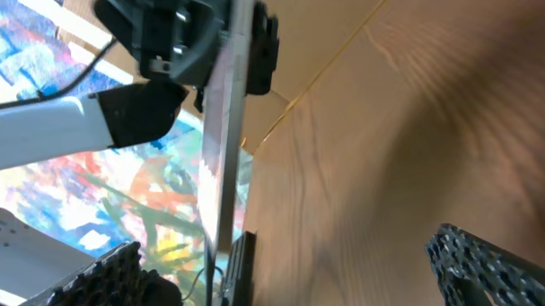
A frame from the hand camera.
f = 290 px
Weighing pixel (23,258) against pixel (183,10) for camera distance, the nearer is pixel (183,10).
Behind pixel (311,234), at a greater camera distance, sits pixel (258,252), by 11.1 cm.
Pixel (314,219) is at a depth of 42.5 cm.
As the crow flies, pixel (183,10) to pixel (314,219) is 33.3 cm.
